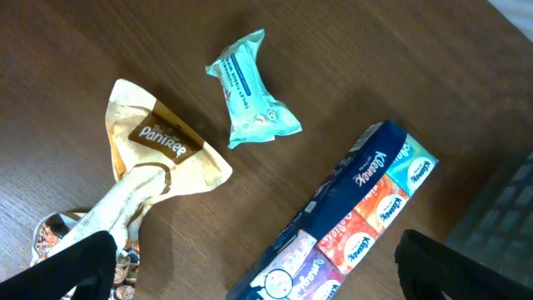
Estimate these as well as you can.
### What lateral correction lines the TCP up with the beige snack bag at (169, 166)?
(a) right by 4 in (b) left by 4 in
b

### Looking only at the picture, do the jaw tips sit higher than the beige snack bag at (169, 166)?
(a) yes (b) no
b

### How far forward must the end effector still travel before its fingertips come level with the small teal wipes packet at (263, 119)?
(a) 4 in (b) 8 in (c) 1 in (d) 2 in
b

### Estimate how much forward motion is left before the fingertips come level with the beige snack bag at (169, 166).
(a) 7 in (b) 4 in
a

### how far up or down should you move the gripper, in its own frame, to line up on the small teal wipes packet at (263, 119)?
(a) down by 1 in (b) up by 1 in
a

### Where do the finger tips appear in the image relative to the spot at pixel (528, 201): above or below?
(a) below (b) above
a

